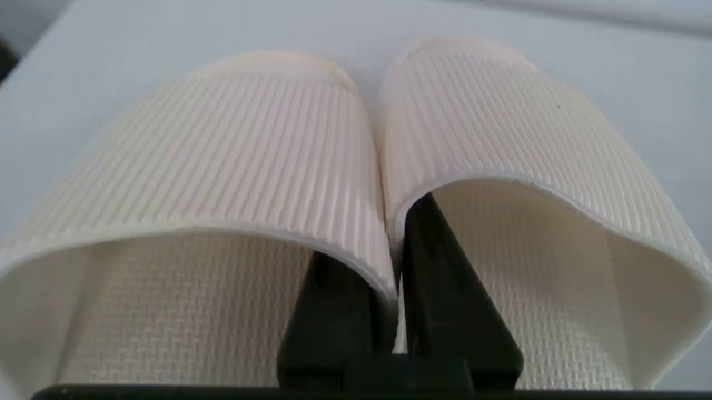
**Question:** Check whether the distance from the camera to the surface at [36, 183] is below 160 mm. Answer in JSON.
**Answer:** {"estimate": false}

